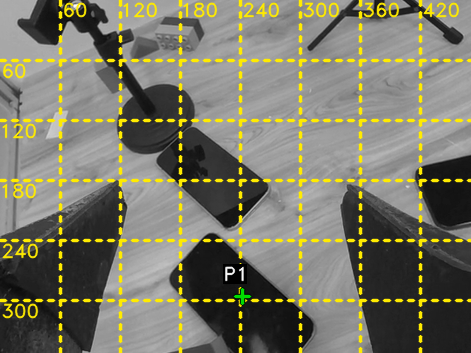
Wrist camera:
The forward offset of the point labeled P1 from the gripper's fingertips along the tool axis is 3.8 centimeters.
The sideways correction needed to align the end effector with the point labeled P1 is 0.7 centimeters right.
